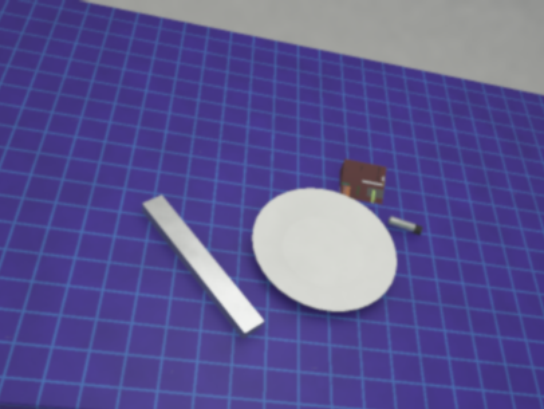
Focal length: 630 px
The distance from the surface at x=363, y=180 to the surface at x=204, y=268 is 30.0 cm.
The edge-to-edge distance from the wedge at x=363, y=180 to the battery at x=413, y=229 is 3.0 cm.
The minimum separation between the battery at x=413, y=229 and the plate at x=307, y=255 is 1.7 cm.
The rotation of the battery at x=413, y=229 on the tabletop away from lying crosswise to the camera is 14°.
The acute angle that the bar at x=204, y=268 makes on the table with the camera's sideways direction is 52°.
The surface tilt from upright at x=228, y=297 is 89°.
